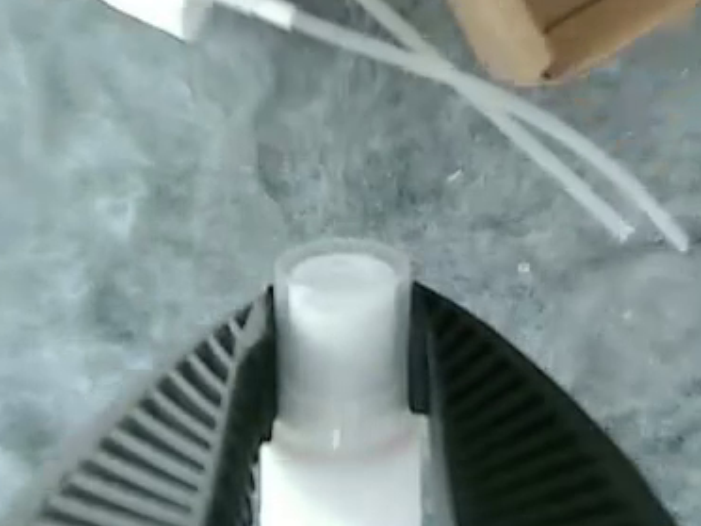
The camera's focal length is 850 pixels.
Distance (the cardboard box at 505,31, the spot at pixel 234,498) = 3 inches
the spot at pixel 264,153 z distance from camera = 6 inches
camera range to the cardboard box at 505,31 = 5 inches
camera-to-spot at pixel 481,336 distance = 5 inches
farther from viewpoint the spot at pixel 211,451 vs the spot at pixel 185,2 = The spot at pixel 185,2
